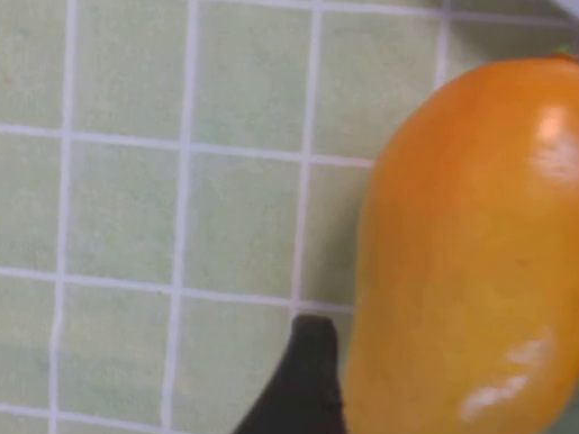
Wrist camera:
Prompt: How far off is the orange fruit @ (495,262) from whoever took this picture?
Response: About 15.7 cm from the camera.

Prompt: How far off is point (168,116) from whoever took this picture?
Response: About 22.2 cm from the camera.

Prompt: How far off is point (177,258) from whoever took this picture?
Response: About 22.5 cm from the camera.

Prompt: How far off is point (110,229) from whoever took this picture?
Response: About 22.7 cm from the camera.

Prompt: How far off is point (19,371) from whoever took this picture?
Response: About 23.5 cm from the camera.

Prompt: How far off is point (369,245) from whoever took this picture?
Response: About 17.7 cm from the camera.

